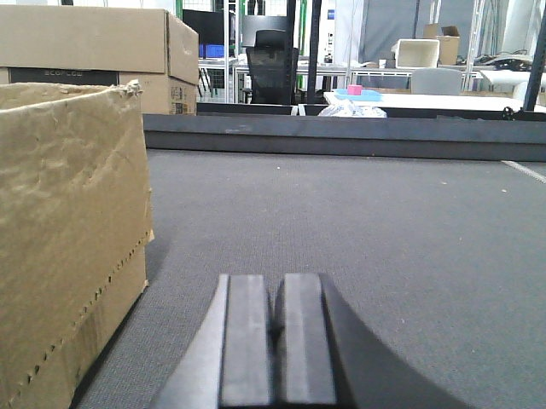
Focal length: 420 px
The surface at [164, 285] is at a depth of 42.3 cm.
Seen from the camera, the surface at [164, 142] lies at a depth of 96.2 cm.
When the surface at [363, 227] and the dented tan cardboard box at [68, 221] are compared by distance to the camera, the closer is the dented tan cardboard box at [68, 221].
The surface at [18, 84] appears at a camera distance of 38.5 cm.
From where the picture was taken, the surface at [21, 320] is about 21.3 cm away.
